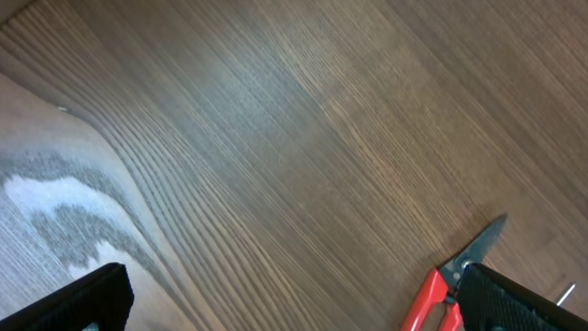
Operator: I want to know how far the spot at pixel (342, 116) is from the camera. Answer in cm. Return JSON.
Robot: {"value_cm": 32.0}
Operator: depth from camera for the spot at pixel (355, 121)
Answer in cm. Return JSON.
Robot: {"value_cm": 32.0}
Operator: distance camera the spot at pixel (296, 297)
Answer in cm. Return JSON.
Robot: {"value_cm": 31.9}
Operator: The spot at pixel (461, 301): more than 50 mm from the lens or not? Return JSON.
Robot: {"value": true}
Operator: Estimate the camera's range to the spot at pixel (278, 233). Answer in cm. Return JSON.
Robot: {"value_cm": 31.9}
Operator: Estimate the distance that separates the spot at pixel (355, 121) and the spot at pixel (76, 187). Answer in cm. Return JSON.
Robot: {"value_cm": 26.1}
